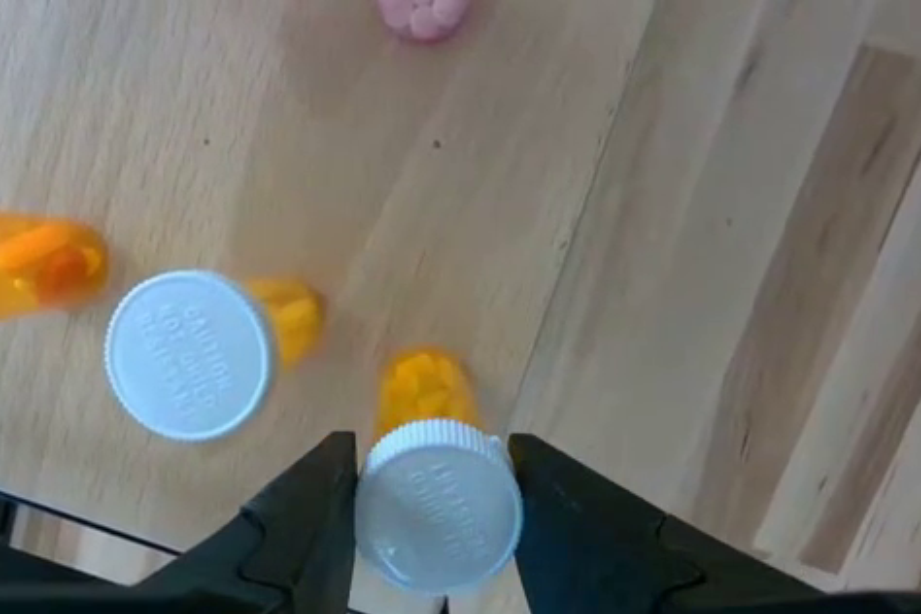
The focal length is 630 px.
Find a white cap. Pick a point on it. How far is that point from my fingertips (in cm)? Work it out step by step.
Where the fingertips would meet: at (443, 465), depth ≈ 11.0 cm
White cap: at (440, 502), depth ≈ 8.9 cm
Ahead = object depth − fingertip depth = 8.9 − 11.0 = -2.1 cm
Right of the fingertips ≈ -0.2 cm
Down from the fingertips ≈ 0.2 cm
Straight-line distance = √(ahead² + right² + down²) = √((-2.1)² + (-0.2)² + 0.2²) = 2.1 cm
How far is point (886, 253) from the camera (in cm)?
28.0
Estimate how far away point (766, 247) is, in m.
0.284
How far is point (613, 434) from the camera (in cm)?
30.2
